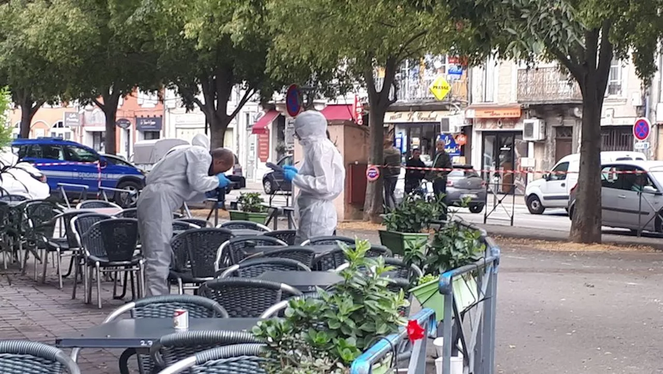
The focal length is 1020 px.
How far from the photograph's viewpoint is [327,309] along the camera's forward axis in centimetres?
350

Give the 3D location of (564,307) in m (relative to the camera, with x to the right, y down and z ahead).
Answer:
(2.47, 1.27, 10.76)

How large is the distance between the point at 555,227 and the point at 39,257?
1473cm

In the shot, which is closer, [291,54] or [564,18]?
[564,18]

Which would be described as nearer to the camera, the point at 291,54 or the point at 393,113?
the point at 291,54

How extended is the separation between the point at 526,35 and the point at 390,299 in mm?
3865

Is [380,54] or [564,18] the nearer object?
[564,18]

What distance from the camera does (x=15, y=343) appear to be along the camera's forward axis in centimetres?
388

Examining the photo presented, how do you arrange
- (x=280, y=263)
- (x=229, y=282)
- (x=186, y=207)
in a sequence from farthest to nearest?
1. (x=186, y=207)
2. (x=280, y=263)
3. (x=229, y=282)

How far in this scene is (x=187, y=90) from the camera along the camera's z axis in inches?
1059

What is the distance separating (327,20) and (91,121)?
1695 inches

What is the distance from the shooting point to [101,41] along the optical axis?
76.2 ft

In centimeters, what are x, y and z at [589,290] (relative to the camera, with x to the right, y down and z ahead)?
(306, 123, 1208)

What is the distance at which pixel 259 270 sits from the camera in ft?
21.2

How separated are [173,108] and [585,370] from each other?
47620 mm

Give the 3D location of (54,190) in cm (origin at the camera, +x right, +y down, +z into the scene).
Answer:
(-708, 9, 2595)

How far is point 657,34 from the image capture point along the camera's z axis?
16.8 metres

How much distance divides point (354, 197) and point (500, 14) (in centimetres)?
1510

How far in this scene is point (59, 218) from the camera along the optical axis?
10.9 meters

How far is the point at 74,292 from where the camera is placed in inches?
406

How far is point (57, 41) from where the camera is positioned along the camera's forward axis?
22.6 meters

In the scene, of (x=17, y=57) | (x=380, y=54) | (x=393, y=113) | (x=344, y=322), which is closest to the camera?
(x=344, y=322)

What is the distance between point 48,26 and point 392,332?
20.7 meters
